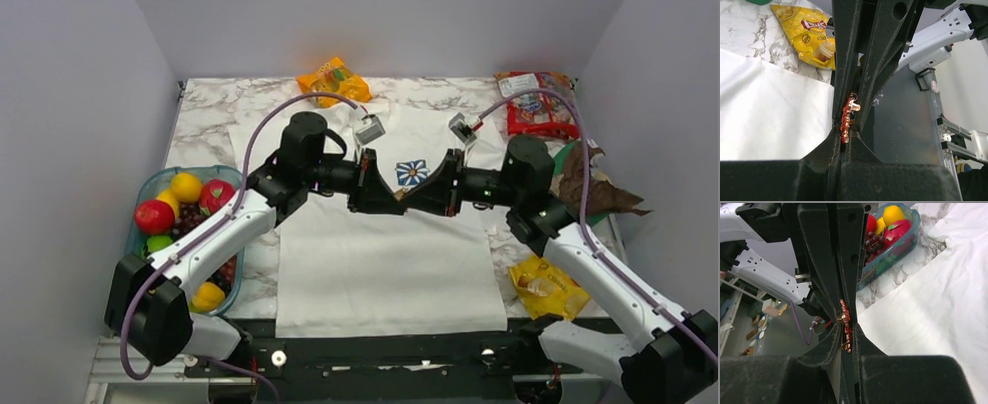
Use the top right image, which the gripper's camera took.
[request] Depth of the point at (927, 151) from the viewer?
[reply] ~68.6 centimeters.
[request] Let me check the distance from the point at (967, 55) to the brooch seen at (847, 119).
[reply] ~261.1 centimeters.
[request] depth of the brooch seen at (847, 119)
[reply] ~12.2 centimeters.
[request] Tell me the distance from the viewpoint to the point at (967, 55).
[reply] ~225.4 centimeters.
